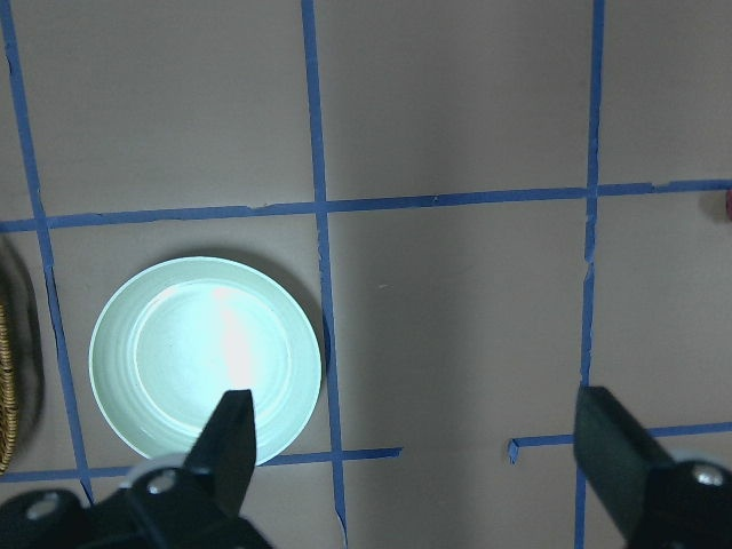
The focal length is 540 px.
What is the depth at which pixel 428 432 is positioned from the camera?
51.3 cm

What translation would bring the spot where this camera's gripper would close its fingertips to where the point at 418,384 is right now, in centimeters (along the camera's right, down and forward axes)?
(2.9, 6.7, 34.4)

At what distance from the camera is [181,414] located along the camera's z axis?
49.2 centimetres

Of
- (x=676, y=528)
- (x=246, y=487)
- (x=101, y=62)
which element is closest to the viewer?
(x=676, y=528)

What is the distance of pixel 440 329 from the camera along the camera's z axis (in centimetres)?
49.4

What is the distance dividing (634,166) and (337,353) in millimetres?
315

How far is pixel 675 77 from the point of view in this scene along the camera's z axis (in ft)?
1.51

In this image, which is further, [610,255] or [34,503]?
[610,255]

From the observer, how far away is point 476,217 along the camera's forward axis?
1.562ft

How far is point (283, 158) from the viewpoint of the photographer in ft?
1.51

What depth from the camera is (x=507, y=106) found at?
18.08 inches

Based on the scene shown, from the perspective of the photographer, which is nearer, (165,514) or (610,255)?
(165,514)

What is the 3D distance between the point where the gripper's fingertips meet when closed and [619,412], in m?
0.06

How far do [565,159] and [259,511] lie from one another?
0.44 m

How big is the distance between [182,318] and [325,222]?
0.15 m

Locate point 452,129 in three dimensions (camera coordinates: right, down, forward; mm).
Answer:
(66, -123, 461)

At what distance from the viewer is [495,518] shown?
0.54 metres

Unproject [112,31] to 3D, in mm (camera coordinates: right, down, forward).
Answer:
(-214, -197, 434)

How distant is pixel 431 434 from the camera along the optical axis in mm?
514

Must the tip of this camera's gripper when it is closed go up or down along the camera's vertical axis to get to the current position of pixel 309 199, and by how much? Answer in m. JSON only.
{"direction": "up", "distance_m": 0.103}

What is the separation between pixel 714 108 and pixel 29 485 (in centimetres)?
71.8

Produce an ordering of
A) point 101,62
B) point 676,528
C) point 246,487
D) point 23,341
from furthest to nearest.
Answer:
point 23,341 > point 101,62 > point 246,487 > point 676,528

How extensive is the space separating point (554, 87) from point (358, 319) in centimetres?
26.5

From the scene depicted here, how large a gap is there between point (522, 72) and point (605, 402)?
386 mm

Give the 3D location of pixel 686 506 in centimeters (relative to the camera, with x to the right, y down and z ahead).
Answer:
(5.4, 4.1, 9.3)

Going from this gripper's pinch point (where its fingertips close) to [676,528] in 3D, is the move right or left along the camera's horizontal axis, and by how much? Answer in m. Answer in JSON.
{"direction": "right", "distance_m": 0.036}

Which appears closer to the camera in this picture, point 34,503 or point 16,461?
point 34,503
